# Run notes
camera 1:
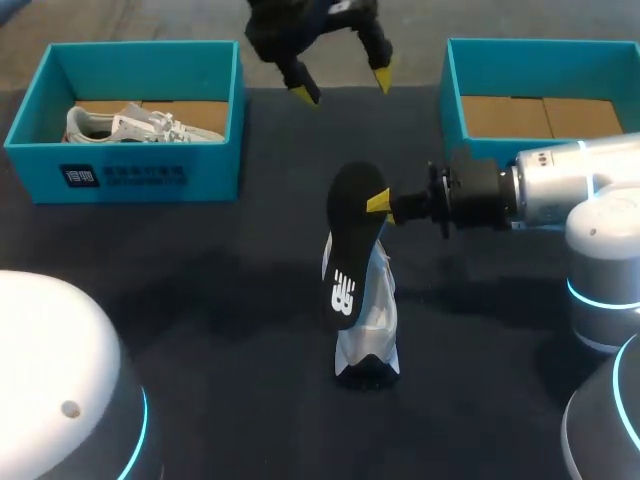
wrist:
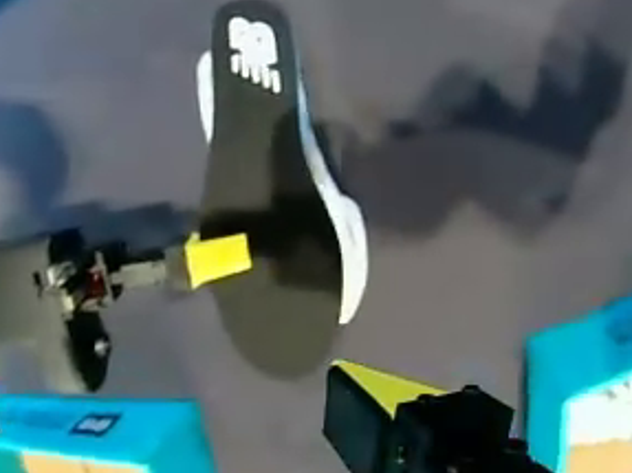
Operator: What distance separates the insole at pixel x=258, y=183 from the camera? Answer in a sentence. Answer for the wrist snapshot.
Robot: Looking through the camera, the insole at pixel x=258, y=183 is about 287 millimeters away.
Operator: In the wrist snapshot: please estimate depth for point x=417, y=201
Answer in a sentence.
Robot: The estimated depth of point x=417, y=201 from the camera is 473 millimeters.
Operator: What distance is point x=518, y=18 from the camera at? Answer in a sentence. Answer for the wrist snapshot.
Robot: From the lens, point x=518, y=18 is about 427 millimeters away.
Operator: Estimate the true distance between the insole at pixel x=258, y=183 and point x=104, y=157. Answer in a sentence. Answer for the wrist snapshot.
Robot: The real-world distance between the insole at pixel x=258, y=183 and point x=104, y=157 is approximately 305 millimeters.
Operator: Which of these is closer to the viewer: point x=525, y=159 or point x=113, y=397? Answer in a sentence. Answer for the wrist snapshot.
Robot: Between point x=525, y=159 and point x=113, y=397, the one that comes first in depth is point x=525, y=159.
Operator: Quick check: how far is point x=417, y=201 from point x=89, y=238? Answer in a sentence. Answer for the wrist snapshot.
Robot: The vector from point x=417, y=201 to point x=89, y=238 has a length of 386 millimeters.
